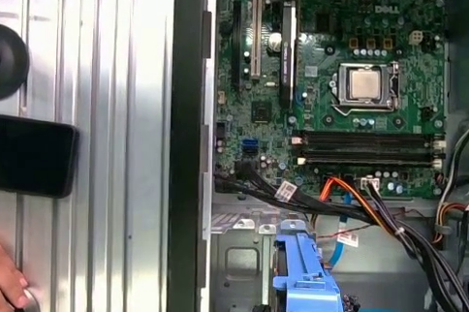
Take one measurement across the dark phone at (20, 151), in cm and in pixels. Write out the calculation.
Physical size ≈ 7.9 cm
Edge pixels: (15, 191), (26, 118)
Size in pixels = sqrt((26 - 15)^2 + (191 - 118)^2) = 74 px
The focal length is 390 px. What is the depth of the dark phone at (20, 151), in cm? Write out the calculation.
Depth = focal length * physical size / size in pixels = 390 * 7.9 / 74 = 41.6 cm
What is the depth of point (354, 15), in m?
0.410
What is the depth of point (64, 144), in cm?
40.8
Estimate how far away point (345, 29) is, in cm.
41.0
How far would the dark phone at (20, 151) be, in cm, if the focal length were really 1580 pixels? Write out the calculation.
Depth = focal length * physical size / size in pixels = 1580 * 7.9 / 74 = 168.7 cm
